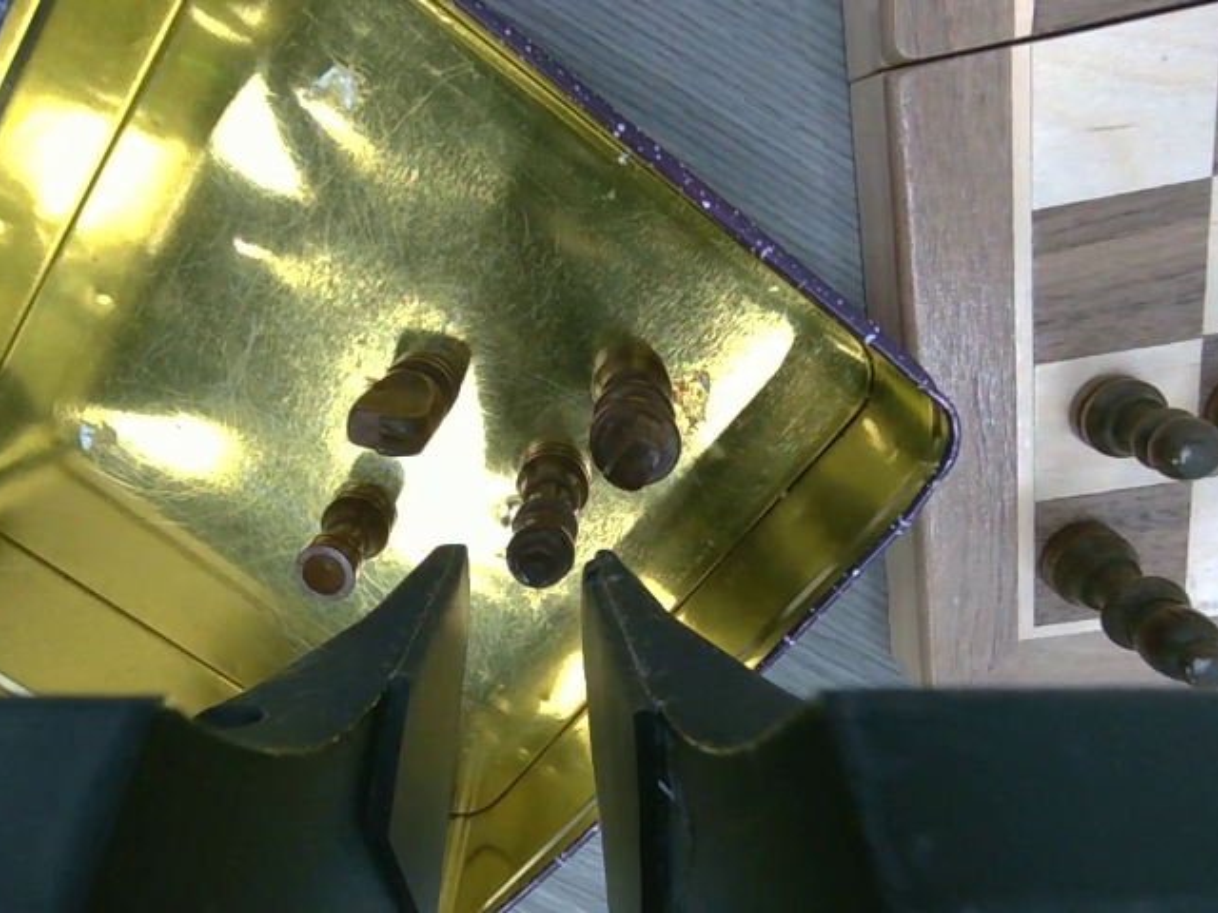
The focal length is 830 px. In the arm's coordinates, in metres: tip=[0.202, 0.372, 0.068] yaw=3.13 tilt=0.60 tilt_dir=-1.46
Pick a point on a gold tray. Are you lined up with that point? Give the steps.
Gold tray: pixel (257, 185)
Spot straight below the gripper: (521, 556)
Gap right in the image ~ -0.062 m
Gap up in the image ~ 0.068 m
Image right, in the arm's axes = (cos(yaw), sin(yaw)) = (cos(3.13), sin(3.13)) = (-1.000, 0.012)
Image up, in the arm's axes = (-sin(yaw), cos(yaw)) = (-0.012, -1.000)
Move = gap right * image right + gap up * image up = -0.062 * (-1.000, 0.012) + 0.068 * (-0.012, -1.000) = (0.061, -0.069) m
New position = tip + move = (0.202, 0.372) + (0.061, -0.069) = (0.263, 0.303) m
Distance to move = sqrt(0.061**2 + (-0.069)**2) = 0.092 m
Lined up (within 0.02 m)? 0.092 >= 0.02, so no
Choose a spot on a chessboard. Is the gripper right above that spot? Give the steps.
Chessboard: pixel (1108, 166)
Spot straight below the gripper: (521, 556)
Gap right in the image ~ 0.104 m
Gap up in the image ~ 0.069 m
Image right, in the arm's axes = (cos(yaw), sin(yaw)) = (cos(3.13), sin(3.13)) = (-1.000, 0.012)
Image up, in the arm's axes = (-sin(yaw), cos(yaw)) = (-0.012, -1.000)
Move = gap right * image right + gap up * image up = 0.104 * (-1.000, 0.012) + 0.069 * (-0.012, -1.000) = (-0.105, -0.068) m
New position = tip + move = (0.202, 0.372) + (-0.105, -0.068) = (0.097, 0.304) m
Distance to move = sqrt((-0.105)**2 + (-0.068)**2) = 0.125 m
Lined up (within 0.02 m)? 0.125 >= 0.02, so no
